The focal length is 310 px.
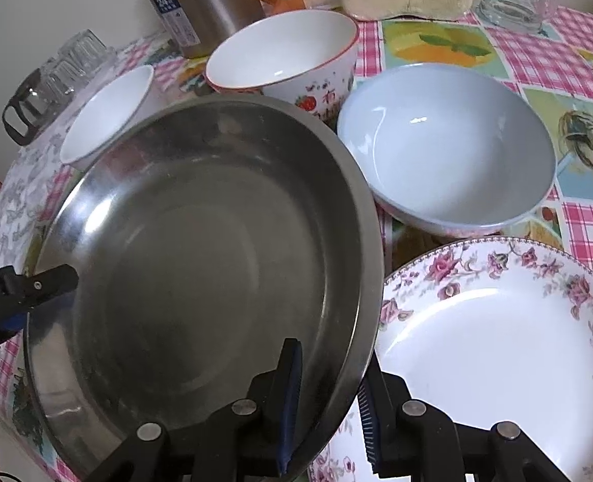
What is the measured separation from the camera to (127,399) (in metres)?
0.152

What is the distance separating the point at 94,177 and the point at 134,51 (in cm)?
42.5

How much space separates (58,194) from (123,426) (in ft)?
1.009

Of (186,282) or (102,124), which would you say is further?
(102,124)

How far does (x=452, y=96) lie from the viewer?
160 millimetres

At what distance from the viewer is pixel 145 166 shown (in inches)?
7.81

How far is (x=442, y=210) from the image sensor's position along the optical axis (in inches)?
6.39

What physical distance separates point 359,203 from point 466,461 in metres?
0.095

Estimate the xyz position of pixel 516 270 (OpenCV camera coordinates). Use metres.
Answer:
(0.111, 0.013, 0.130)

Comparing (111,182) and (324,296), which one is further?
(111,182)

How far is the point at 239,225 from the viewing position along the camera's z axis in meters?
0.174

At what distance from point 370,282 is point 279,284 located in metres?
0.060

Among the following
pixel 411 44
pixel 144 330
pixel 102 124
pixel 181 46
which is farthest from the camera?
pixel 181 46

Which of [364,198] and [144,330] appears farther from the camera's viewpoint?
[144,330]

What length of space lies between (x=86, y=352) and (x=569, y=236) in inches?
12.70

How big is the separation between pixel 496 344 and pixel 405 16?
1.136 feet

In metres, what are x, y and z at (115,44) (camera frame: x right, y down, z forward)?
(-0.393, -0.425, 0.492)

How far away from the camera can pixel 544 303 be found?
0.124m

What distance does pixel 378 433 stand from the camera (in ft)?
0.216

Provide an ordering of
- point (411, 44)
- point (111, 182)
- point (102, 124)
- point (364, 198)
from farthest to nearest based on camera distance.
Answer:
point (102, 124)
point (411, 44)
point (111, 182)
point (364, 198)

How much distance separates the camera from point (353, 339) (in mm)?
100

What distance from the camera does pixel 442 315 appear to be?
14.1 cm

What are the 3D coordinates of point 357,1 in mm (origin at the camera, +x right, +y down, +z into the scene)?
(58, -257, 259)
